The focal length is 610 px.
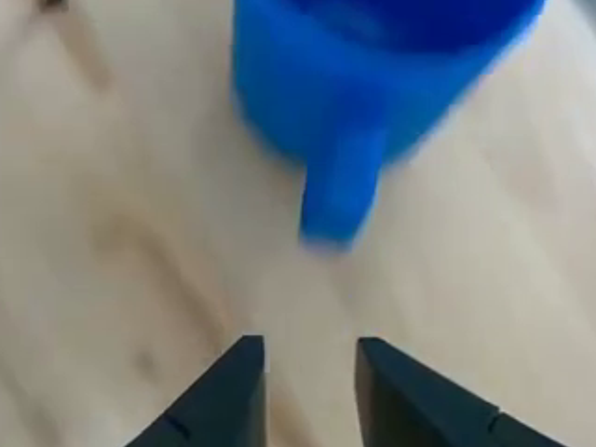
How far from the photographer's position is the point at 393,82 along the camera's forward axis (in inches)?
5.64

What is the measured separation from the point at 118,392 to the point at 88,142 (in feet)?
0.521

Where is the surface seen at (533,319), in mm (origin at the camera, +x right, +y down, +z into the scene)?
(90, 37, 234)

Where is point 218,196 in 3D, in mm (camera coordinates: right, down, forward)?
(-30, -10, 232)

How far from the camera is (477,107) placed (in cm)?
25.8

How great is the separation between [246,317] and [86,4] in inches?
11.60

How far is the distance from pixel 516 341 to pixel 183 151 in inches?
5.77

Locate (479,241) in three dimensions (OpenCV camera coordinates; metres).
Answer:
(0.071, 0.007, 0.241)

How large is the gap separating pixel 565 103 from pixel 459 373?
0.125 metres

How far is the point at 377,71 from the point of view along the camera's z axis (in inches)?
5.52

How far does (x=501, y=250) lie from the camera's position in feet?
0.790

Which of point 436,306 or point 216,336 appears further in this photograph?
point 216,336

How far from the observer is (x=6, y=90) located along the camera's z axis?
0.388m

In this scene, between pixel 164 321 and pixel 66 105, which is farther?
pixel 66 105

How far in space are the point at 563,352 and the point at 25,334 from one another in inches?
11.26

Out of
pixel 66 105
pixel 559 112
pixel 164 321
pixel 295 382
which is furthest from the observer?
pixel 66 105

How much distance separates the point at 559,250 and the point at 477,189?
40mm

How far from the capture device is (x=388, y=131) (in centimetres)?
16.6

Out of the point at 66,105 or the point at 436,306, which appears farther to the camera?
the point at 66,105

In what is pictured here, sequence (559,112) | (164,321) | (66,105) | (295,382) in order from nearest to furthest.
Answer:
(295,382), (559,112), (164,321), (66,105)

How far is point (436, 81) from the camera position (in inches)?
5.61

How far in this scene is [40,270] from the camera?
35.8 cm

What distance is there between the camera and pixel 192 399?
2.97 inches
